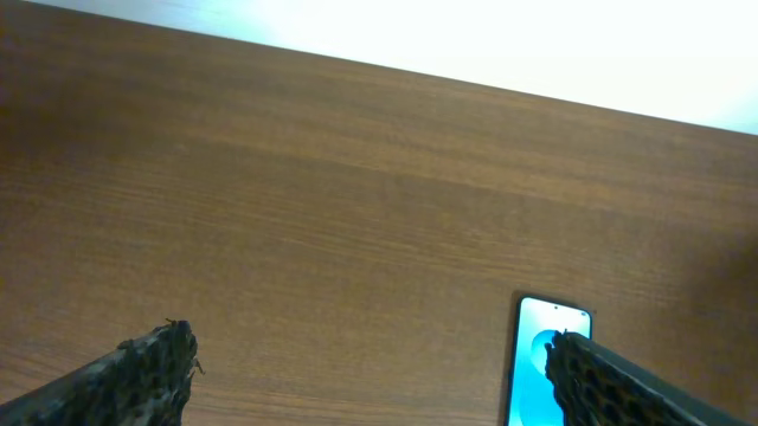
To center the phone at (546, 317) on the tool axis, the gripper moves 16.8 centimetres right and 19.1 centimetres down.
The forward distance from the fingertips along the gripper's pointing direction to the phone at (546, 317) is 23.0 centimetres.
